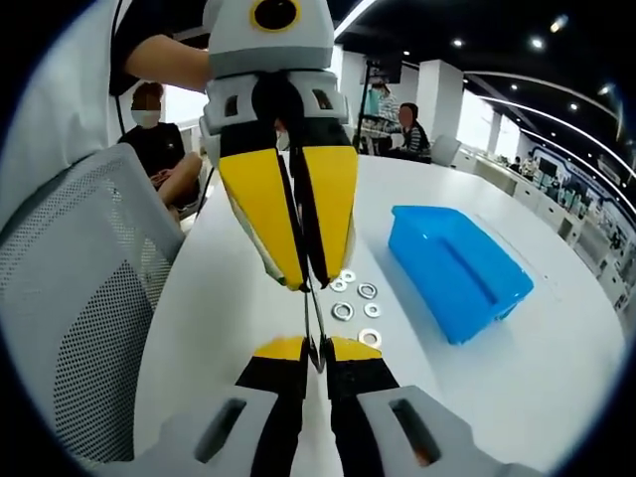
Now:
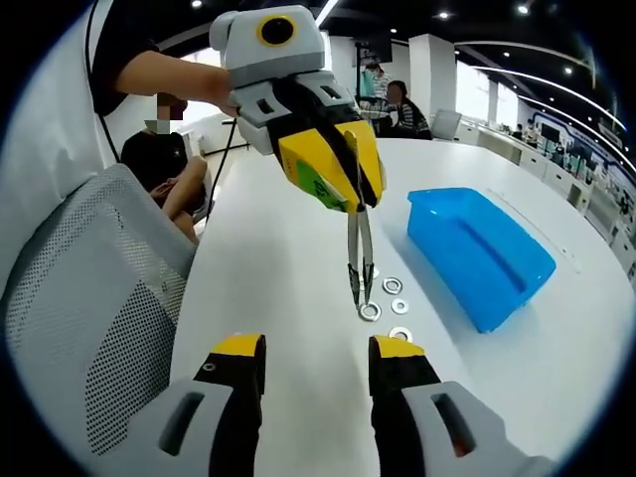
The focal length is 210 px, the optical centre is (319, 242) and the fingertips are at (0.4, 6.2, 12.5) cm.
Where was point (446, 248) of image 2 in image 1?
[423, 261]
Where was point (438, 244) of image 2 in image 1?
[416, 256]
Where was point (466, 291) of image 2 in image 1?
[439, 302]
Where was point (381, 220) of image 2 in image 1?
[363, 228]
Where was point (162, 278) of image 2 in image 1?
[145, 269]
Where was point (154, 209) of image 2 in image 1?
[151, 193]
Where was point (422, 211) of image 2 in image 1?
[405, 225]
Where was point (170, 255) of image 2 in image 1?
[160, 241]
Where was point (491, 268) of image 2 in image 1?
[468, 286]
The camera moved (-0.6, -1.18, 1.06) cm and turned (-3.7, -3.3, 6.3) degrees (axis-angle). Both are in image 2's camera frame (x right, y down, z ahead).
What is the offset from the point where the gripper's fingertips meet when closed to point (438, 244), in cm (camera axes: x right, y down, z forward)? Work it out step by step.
In image 1: (416, 256)
Lens distortion: too large to triangulate
Depth by eye: about 18.1 cm
Right of the camera: about 11.6 cm
Down from the camera: about 0.2 cm
From the fingertips = (right, down, depth) - fingertips = (11.6, 0.2, 18.1) - (0.4, 6.2, 12.5) = (11.2, -6.0, 5.6) cm
Between the fingers? no
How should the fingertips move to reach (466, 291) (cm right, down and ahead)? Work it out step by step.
In image 1: (439, 302)
Lens distortion: too large to triangulate
Depth by eye: about 14.8 cm
Right of the camera: about 13.0 cm
Down from the camera: about 4.3 cm
From the fingertips = (right, down, depth) - fingertips = (13.0, 4.3, 14.8) - (0.4, 6.2, 12.5) = (12.6, -1.9, 2.3) cm
Between the fingers? no
